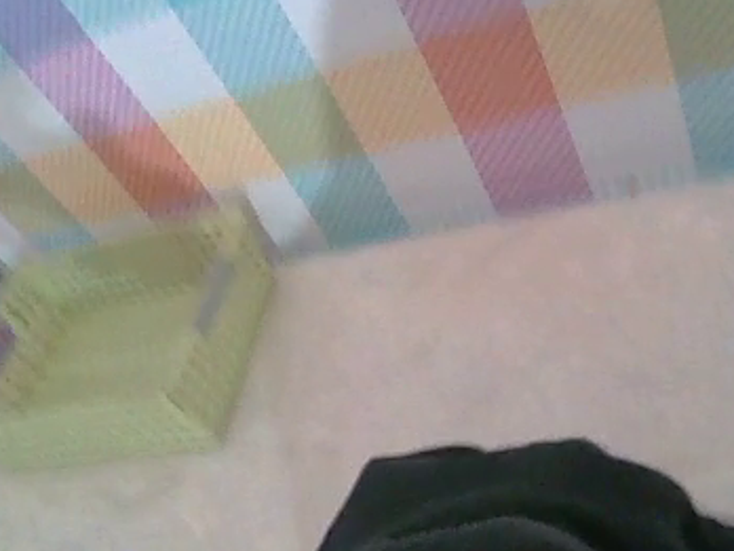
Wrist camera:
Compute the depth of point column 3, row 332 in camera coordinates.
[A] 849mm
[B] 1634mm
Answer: [A]
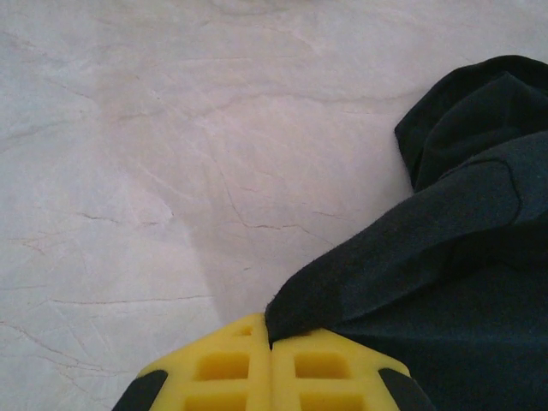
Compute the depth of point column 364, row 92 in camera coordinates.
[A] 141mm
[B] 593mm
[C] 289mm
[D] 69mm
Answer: [C]
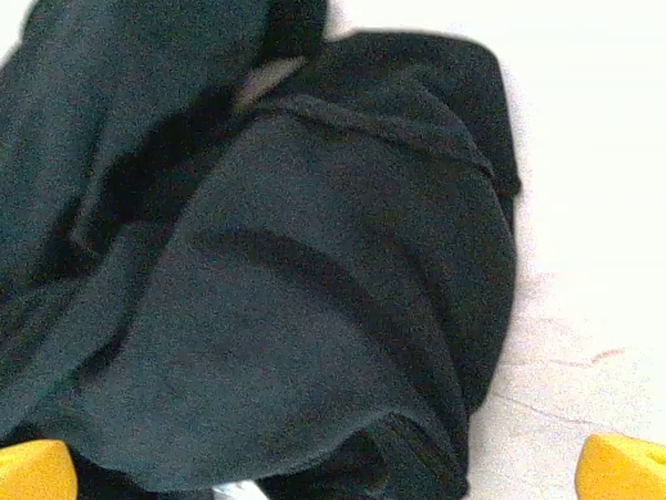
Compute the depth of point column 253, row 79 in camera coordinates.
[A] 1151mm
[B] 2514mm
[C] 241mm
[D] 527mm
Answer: [C]
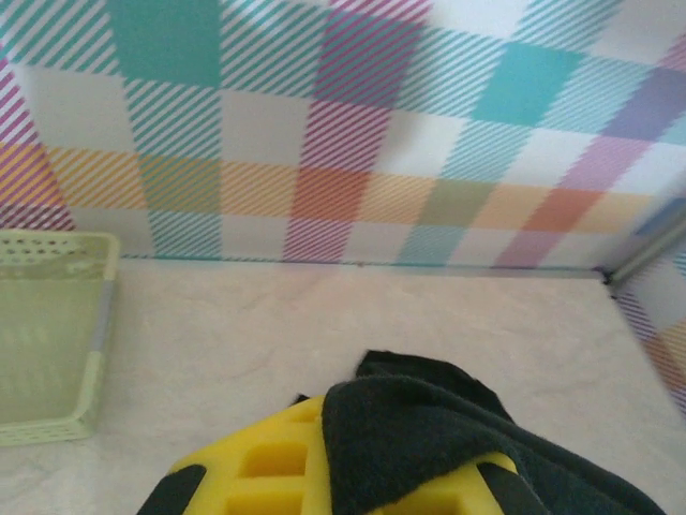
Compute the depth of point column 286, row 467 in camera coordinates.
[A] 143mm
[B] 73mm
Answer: [B]
